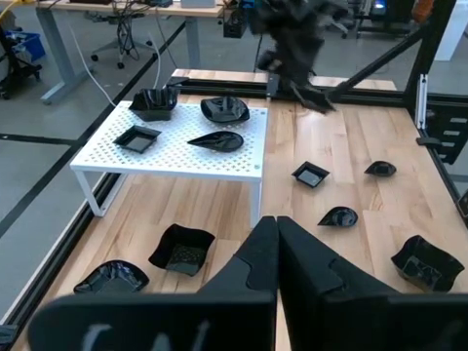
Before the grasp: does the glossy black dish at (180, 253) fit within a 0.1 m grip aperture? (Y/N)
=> Y
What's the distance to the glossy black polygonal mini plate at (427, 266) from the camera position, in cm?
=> 51
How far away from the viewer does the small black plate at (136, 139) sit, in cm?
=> 55
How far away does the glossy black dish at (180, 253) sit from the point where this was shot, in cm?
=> 53
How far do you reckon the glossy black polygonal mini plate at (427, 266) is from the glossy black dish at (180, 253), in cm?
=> 40
